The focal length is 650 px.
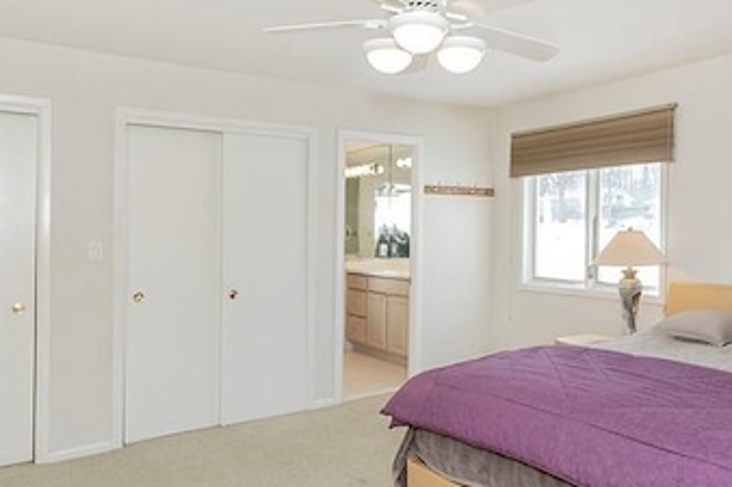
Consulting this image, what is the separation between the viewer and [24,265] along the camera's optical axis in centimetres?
407

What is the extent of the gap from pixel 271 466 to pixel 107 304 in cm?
144

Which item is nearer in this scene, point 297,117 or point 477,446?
point 477,446

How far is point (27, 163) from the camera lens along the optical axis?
4072 mm

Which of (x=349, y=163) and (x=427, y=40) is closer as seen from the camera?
(x=427, y=40)

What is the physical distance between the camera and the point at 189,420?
4564 millimetres

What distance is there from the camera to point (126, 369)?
4347mm

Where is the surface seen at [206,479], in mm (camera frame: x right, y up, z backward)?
(-815, -1250, -3636)

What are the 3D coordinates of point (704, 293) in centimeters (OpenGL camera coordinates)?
(214, -32, -383)

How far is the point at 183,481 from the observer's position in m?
3.63

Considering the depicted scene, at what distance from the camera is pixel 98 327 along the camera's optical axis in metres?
4.22

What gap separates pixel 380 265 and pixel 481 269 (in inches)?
68.8

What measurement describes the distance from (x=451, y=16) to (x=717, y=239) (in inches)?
100

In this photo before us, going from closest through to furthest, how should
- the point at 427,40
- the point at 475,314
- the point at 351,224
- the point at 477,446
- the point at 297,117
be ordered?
the point at 427,40 → the point at 477,446 → the point at 297,117 → the point at 475,314 → the point at 351,224

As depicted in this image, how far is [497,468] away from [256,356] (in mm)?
2580

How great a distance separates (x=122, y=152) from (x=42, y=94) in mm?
513

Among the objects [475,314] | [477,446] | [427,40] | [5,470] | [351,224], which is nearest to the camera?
[427,40]

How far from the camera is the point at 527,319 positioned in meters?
5.33

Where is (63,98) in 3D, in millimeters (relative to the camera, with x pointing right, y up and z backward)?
(-1720, 848, -4092)

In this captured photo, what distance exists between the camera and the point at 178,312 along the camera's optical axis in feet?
14.8

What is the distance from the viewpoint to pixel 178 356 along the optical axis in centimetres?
452

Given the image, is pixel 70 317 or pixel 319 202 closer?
pixel 70 317

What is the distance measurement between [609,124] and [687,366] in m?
2.22
